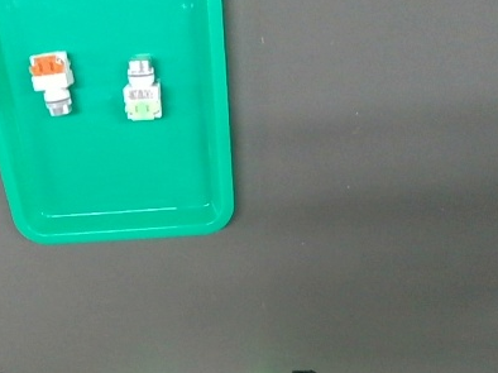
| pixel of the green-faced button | [142, 95] |
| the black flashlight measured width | Not in view. |
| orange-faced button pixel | [49, 80] |
